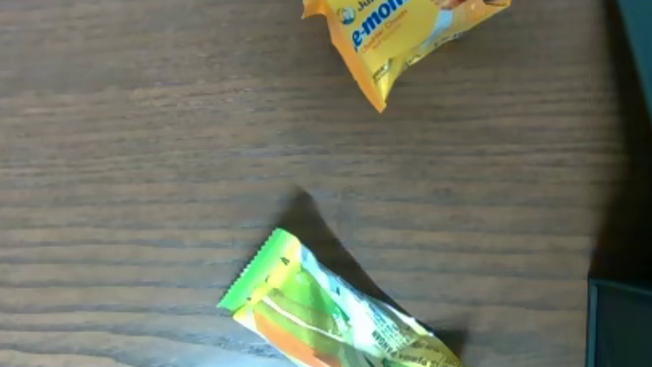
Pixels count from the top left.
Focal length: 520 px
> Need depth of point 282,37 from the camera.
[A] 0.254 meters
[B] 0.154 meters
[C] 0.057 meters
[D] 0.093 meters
[A] 0.254 meters
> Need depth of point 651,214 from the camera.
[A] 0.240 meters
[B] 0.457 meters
[A] 0.240 meters
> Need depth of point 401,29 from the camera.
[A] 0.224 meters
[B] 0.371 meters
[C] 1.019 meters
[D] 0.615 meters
[A] 0.224 meters
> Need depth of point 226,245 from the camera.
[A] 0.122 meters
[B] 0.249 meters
[B] 0.249 meters
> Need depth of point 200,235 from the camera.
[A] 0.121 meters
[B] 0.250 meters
[B] 0.250 meters
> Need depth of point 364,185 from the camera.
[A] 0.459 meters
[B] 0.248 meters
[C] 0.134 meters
[B] 0.248 meters
